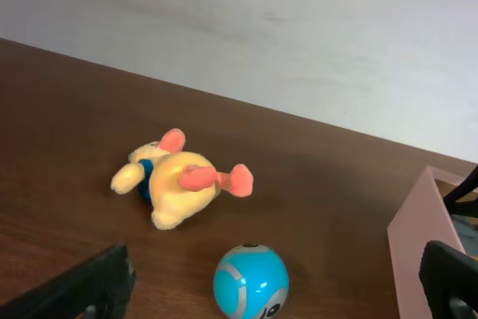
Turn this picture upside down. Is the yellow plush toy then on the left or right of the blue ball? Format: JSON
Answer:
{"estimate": "right"}
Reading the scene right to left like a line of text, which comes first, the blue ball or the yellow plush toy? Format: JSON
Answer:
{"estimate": "the blue ball"}
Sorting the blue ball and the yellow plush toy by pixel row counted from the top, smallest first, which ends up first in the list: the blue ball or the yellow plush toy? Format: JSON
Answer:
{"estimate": "the yellow plush toy"}
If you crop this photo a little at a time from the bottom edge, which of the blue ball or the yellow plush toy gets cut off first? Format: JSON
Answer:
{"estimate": "the blue ball"}
